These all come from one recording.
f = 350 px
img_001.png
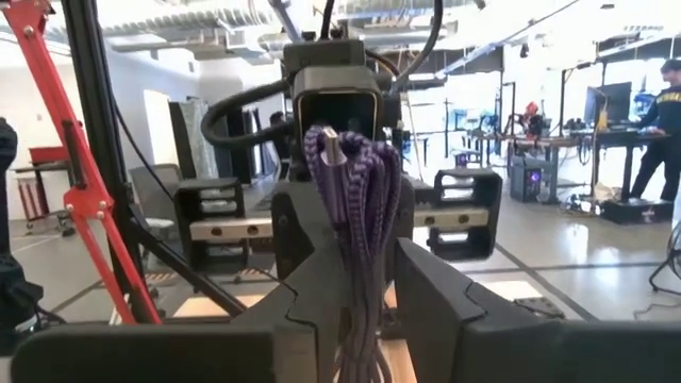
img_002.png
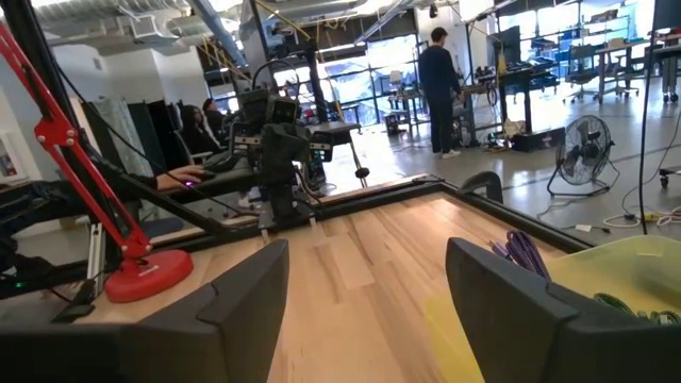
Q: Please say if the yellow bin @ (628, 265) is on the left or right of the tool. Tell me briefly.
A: Confirmed: right.
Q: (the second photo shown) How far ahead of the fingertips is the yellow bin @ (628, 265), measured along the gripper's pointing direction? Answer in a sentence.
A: The yellow bin @ (628, 265) is 20 cm ahead.
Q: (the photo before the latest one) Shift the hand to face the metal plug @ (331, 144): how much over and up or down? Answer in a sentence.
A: Shift 1 cm left and 3 cm up.
